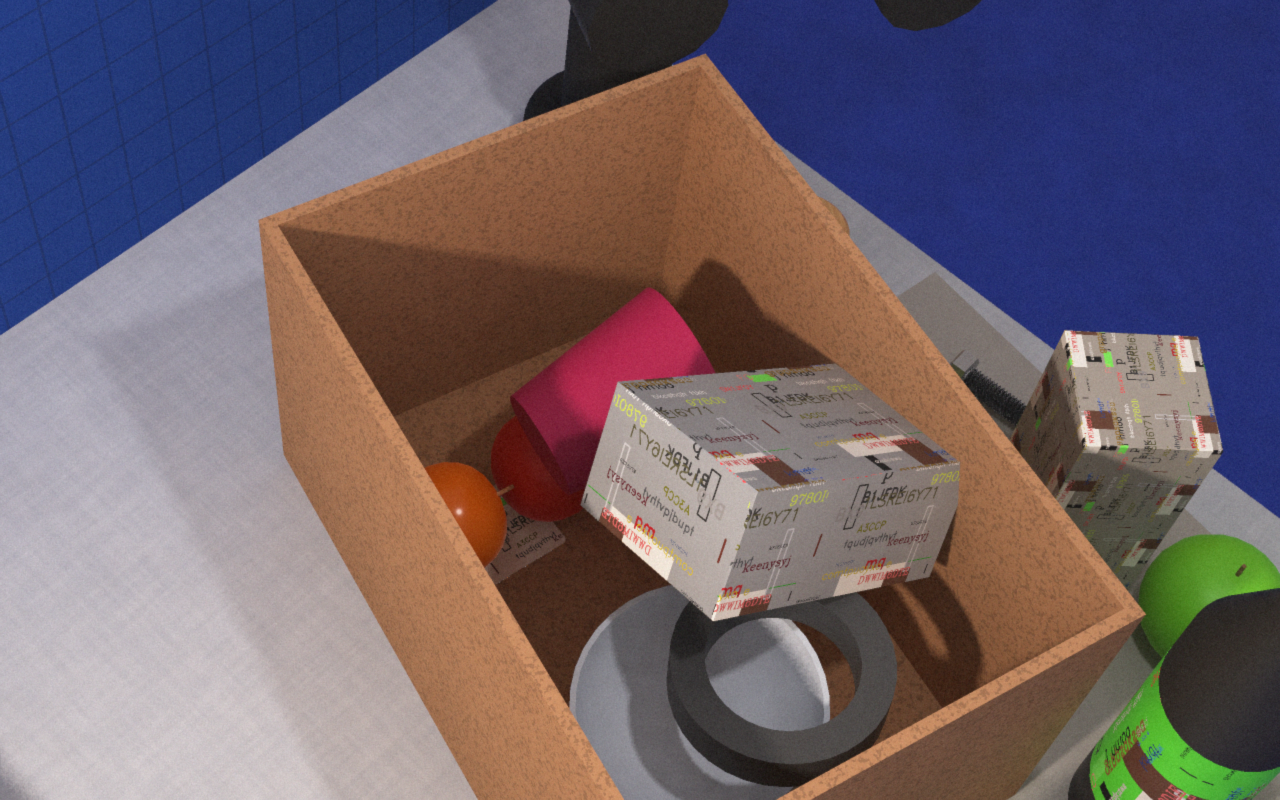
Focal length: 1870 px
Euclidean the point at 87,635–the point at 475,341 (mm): 274
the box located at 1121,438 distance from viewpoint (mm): 930
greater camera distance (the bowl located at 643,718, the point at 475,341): point at 475,341
